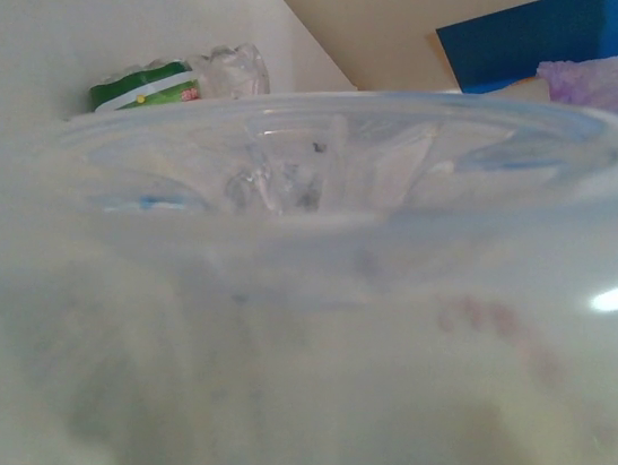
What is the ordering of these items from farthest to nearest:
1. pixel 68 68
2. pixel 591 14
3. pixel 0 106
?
pixel 591 14 > pixel 68 68 > pixel 0 106

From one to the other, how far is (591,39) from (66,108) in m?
0.575

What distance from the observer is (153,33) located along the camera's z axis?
315mm

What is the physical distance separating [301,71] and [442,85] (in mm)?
247

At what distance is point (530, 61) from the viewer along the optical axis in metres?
0.574

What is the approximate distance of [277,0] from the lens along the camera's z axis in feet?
1.520

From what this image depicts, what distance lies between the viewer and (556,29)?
51.5cm

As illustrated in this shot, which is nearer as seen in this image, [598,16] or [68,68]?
[68,68]

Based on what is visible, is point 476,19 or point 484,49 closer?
point 476,19

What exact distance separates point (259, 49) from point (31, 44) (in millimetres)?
227

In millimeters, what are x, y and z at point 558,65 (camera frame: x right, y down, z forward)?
(226, -151, 392)

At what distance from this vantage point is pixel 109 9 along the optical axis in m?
0.286

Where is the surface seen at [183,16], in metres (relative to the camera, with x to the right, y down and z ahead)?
(-0.097, -0.167, 0.343)

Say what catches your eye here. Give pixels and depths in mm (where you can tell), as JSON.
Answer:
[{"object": "green bottle", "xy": [145, 84], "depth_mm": 241}, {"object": "clear bottle", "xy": [320, 299]}]

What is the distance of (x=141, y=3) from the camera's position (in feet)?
1.012

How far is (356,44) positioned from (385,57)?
48 mm

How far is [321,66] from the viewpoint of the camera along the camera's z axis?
54.1 centimetres

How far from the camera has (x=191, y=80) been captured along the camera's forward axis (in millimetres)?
258
